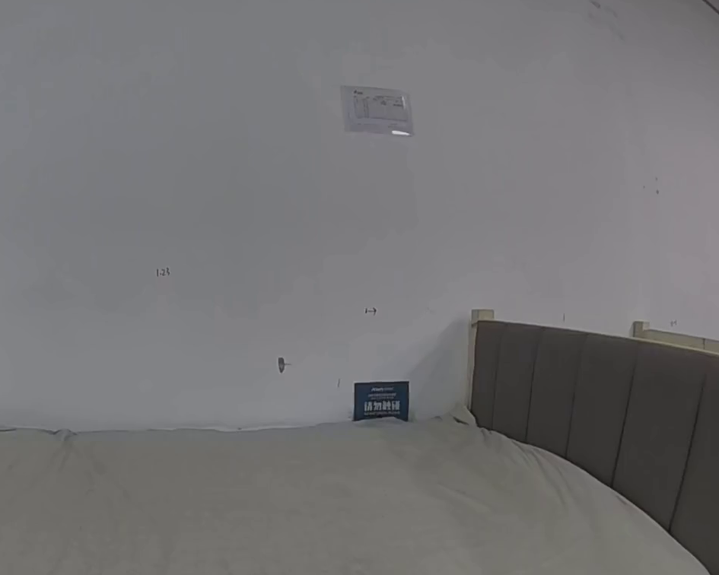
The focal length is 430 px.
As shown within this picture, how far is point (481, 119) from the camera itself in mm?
1458

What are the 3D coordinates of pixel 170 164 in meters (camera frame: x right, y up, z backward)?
(-0.532, 0.389, -1.184)

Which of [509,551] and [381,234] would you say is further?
[381,234]

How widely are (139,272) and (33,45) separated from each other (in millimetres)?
948

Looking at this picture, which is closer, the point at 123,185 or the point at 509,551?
the point at 509,551

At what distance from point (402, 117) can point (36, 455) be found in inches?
56.85

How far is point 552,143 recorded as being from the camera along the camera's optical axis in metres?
1.537

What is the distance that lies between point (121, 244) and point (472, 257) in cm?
108.8

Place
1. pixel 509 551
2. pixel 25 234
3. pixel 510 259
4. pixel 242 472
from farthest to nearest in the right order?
pixel 510 259 > pixel 25 234 > pixel 242 472 > pixel 509 551

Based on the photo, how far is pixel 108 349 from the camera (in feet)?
3.624

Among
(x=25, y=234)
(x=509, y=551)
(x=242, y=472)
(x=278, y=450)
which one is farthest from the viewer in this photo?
(x=25, y=234)

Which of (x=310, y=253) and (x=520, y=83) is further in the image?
(x=520, y=83)

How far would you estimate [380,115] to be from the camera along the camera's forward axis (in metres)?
1.361

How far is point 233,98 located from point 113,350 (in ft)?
2.817

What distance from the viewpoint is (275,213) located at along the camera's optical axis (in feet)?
4.128

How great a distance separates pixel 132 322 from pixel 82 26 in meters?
1.065

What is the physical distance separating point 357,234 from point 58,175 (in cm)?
93.8

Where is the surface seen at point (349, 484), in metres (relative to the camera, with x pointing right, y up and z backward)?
(-0.006, -0.370, -0.766)

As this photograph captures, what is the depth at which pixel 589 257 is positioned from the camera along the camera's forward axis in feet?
5.104

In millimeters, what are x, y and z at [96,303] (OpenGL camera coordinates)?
(-760, -18, -1104)

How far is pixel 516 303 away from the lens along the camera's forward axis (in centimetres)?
145.5

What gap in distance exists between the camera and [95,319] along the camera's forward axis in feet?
3.608

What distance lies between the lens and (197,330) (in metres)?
1.180
